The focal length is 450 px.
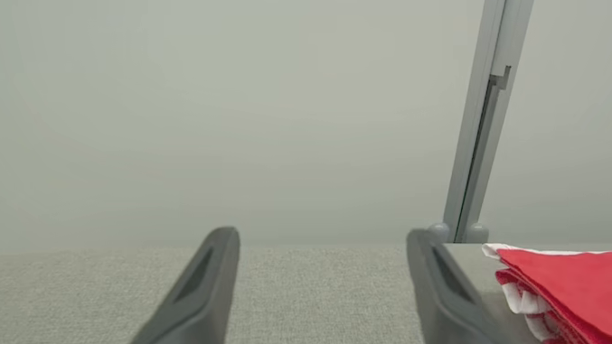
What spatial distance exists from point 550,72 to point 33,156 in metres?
0.79

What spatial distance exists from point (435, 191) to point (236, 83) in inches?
14.16

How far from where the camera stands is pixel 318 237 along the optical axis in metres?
0.76

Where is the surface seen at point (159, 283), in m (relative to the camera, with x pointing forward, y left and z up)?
(0.375, 0.122, -0.093)

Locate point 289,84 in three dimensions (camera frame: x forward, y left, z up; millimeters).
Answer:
(658, 21, 126)

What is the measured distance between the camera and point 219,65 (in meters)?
0.65

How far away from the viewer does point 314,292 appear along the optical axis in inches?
14.05

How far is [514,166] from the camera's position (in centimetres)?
71.7

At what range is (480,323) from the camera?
0.07 meters

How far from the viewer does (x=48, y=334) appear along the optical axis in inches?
12.35

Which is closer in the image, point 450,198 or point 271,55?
point 271,55

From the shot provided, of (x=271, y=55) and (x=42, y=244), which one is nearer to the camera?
(x=271, y=55)

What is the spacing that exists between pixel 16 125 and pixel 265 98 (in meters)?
0.36

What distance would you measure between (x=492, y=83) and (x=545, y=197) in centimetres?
22.7

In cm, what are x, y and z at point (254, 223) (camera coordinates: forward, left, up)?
(74.5, 8.4, -8.6)

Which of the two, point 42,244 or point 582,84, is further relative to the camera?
point 42,244

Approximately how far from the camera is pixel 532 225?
2.496 ft

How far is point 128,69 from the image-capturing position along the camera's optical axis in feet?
2.12

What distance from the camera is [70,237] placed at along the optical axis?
0.74 m

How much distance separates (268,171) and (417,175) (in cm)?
24.1

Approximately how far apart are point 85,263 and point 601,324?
41.4cm
